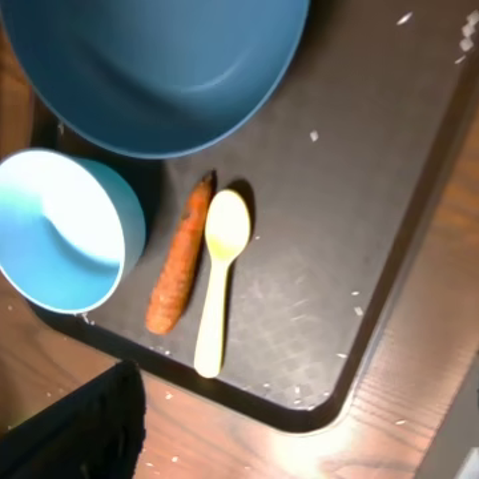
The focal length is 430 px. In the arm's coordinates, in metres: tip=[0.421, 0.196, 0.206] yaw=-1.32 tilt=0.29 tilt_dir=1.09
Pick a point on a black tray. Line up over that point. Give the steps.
Black tray: pixel (339, 190)
Going straight down, the gripper lands at: (374, 218)
Offset right in the picture ≈ -0.024 m
Offset up in the picture ≈ 0.019 m
Picture right, in the arm's axes = (cos(yaw), sin(yaw)) = (cos(-1.32), sin(-1.32)) = (0.248, -0.969)
Picture up, in the arm's axes = (-sin(yaw), cos(yaw)) = (0.969, 0.248)
Move = offset right * picture right + offset up * picture up = -0.024 * (0.248, -0.969) + 0.019 * (0.969, 0.248) = (0.012, 0.028) m
New position = tip + move = (0.421, 0.196) + (0.012, 0.028) = (0.433, 0.224) m
Length of the move = sqrt(0.012^2 + 0.028^2) = 0.030 m
Already lined up (within 0.02 m)? 0.030 >= 0.02, so no
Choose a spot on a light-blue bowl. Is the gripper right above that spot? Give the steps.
Light-blue bowl: pixel (64, 225)
Going straight down, the gripper lands at: (374, 218)
Offset right in the picture ≈ -0.255 m
Offset up in the picture ≈ -0.018 m
Picture right, in the arm's axes = (cos(yaw), sin(yaw)) = (cos(-1.32), sin(-1.32)) = (0.248, -0.969)
Picture up, in the arm's axes = (-sin(yaw), cos(yaw)) = (0.969, 0.248)
Move = offset right * picture right + offset up * picture up = -0.255 * (0.248, -0.969) + (-0.018) * (0.969, 0.248) = (-0.081, 0.243) m
New position = tip + move = (0.421, 0.196) + (-0.081, 0.243) = (0.340, 0.439) m
Length of the move = sqrt((-0.081)^2 + 0.243^2) = 0.256 m
Lined up (within 0.02 m)? 0.256 >= 0.02, so no
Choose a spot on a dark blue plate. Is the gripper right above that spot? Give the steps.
Dark blue plate: pixel (153, 72)
Going straight down, the gripper lands at: (374, 218)
Offset right in the picture ≈ -0.158 m
Offset up in the picture ≈ 0.098 m
Picture right, in the arm's axes = (cos(yaw), sin(yaw)) = (cos(-1.32), sin(-1.32)) = (0.248, -0.969)
Picture up, in the arm's axes = (-sin(yaw), cos(yaw)) = (0.969, 0.248)
Move = offset right * picture right + offset up * picture up = -0.158 * (0.248, -0.969) + 0.098 * (0.969, 0.248) = (0.056, 0.177) m
New position = tip + move = (0.421, 0.196) + (0.056, 0.177) = (0.477, 0.373) m
Length of the move = sqrt(0.056^2 + 0.177^2) = 0.186 m
Lined up (within 0.02 m)? 0.186 >= 0.02, so no
